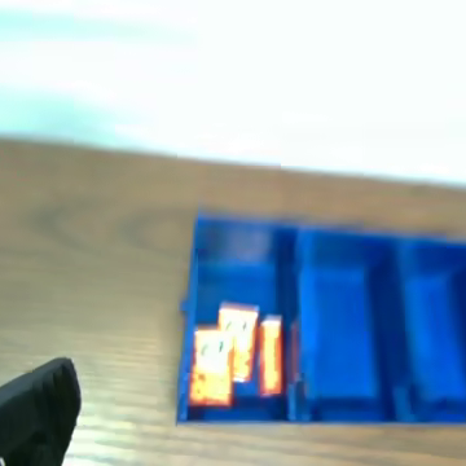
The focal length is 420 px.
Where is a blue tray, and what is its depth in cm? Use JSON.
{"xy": [386, 298], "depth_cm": 42.3}
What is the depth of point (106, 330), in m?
0.40
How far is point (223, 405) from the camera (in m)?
0.36
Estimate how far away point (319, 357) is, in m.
0.42
